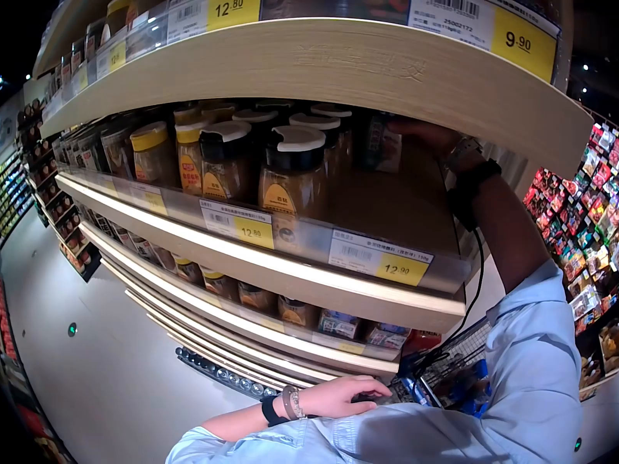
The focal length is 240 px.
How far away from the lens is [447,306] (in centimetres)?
16.7

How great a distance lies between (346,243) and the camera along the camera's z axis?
0.585 feet

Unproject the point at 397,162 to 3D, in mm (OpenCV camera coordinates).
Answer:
(123, -98, 310)

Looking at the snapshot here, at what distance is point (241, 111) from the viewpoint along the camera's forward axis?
233 mm

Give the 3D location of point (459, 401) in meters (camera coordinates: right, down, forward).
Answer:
(0.397, 0.473, 0.427)

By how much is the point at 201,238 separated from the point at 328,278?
0.437 ft

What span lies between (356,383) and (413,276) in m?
0.217

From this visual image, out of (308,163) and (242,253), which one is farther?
(242,253)

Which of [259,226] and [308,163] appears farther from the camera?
[259,226]

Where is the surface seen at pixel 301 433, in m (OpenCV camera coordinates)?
(-0.016, 0.250, 0.216)

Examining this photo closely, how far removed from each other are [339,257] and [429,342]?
0.901 metres

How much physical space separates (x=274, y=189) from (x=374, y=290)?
112 mm

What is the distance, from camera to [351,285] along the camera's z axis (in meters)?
0.188

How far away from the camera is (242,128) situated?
180mm

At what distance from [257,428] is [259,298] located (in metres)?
0.207

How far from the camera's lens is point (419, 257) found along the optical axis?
0.162 metres

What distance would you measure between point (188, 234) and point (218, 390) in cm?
129.8

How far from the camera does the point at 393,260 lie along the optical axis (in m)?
0.174

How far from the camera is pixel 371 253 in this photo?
0.176 metres

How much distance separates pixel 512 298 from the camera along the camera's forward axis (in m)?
0.172
